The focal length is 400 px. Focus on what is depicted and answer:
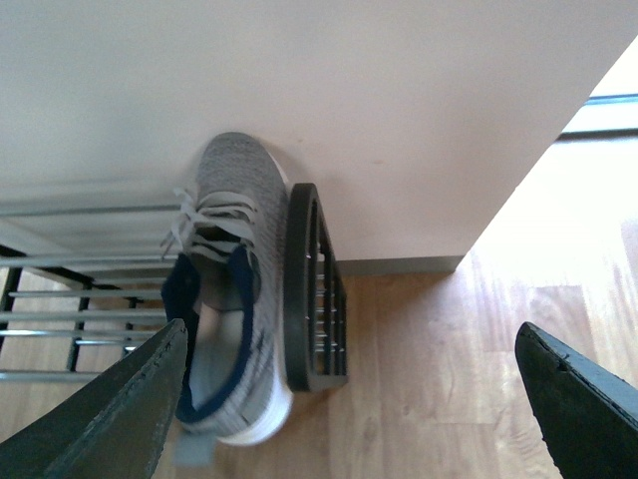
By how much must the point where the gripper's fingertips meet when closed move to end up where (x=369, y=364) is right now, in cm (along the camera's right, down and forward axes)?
(9.6, 22.7, 72.0)

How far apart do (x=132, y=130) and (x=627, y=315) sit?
95.1 centimetres

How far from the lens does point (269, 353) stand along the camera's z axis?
28.2 centimetres

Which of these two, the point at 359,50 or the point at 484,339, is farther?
the point at 484,339

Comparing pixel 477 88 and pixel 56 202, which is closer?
pixel 477 88

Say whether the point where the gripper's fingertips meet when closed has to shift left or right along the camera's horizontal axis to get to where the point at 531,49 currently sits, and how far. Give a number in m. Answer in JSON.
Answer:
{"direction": "right", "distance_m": 0.151}

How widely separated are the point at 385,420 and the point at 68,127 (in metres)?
0.720

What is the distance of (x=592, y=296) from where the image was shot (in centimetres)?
82.1

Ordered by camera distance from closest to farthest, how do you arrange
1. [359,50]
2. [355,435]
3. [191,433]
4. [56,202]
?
[191,433]
[359,50]
[56,202]
[355,435]

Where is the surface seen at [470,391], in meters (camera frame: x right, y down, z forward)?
(0.301, 0.294, 0.786)

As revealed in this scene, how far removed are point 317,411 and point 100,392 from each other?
0.794 m

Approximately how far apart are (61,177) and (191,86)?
0.748 feet

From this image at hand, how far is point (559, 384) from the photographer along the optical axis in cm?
8.2

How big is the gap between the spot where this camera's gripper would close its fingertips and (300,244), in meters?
0.232

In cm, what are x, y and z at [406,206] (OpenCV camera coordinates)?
(11.4, -5.0, 51.9)

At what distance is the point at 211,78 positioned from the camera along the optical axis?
31.4 centimetres

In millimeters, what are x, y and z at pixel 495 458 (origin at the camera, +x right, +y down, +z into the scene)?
(337, 408, 748)

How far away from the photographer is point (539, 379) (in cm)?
8.9

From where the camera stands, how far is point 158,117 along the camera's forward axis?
356mm

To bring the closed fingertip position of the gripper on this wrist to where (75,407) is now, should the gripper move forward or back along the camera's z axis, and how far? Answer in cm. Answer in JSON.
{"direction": "back", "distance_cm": 3.3}

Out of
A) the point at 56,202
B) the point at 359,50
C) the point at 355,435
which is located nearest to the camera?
the point at 359,50

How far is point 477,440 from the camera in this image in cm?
76.0

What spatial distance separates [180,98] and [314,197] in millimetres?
142

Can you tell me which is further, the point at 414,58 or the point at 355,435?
the point at 355,435

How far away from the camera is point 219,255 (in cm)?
29.8

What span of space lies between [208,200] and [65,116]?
0.163m

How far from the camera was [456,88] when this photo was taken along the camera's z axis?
32.6 cm
